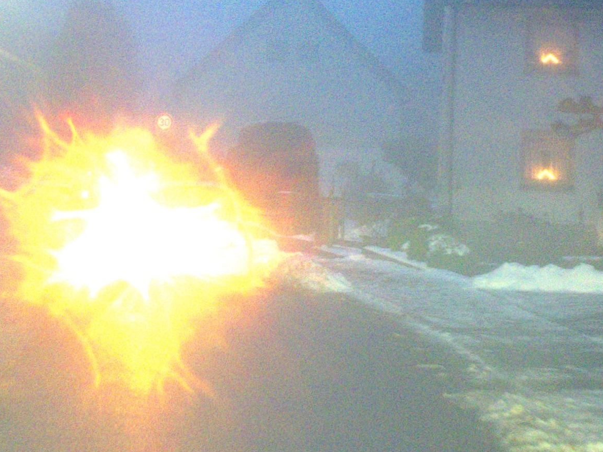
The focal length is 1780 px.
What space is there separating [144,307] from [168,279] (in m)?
0.44

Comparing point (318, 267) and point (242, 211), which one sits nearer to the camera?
point (242, 211)

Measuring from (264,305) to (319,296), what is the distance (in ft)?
5.54

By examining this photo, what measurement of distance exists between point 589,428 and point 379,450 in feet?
4.65

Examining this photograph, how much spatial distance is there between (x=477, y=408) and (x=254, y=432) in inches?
71.7

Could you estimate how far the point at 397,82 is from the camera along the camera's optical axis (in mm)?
73536

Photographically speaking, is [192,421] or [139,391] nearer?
[192,421]

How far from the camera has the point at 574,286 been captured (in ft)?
74.4

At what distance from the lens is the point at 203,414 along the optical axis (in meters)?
11.4

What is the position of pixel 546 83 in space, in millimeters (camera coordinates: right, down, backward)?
(5790, -3333, -41940)

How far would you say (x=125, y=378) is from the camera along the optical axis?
13398 mm

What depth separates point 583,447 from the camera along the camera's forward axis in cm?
997

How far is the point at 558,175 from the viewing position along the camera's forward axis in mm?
42081

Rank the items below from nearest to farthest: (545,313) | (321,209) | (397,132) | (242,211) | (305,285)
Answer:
(545,313) → (242,211) → (305,285) → (321,209) → (397,132)

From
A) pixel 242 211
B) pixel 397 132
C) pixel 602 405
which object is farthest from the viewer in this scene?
pixel 397 132

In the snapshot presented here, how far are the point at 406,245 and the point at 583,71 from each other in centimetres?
1272

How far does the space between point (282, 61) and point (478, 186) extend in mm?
32277

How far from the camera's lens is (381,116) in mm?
73447

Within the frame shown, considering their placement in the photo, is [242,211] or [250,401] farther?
[242,211]

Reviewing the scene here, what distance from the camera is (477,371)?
13.8 metres

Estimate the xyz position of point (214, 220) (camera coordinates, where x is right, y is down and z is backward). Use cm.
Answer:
(-102, -7, -2096)

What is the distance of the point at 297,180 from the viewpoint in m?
40.8

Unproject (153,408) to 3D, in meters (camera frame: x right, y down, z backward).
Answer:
(-0.97, 1.19, -11.68)
